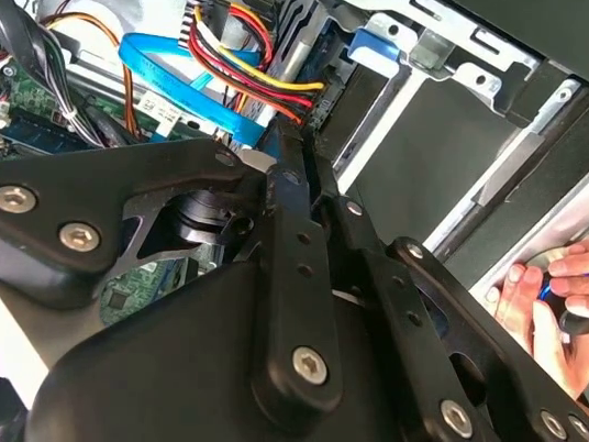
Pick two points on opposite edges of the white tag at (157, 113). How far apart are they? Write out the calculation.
Real size ≈ 2.3 cm
Edge pixels: (140, 102), (174, 125)
Size in the image = √((174 − 140)² + (125 − 102)²) = 41 px
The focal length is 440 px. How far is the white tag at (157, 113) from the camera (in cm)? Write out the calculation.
Depth = focal length × real size ÷ size in the image = 440 × 2.3 ÷ 41 = 24.7 cm
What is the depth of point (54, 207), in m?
0.07
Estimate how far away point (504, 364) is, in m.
0.09
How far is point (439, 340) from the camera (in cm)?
8.1
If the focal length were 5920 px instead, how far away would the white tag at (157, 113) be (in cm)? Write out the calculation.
Depth = focal length × real size ÷ size in the image = 5920 × 2.3 ÷ 41 = 332.1 cm
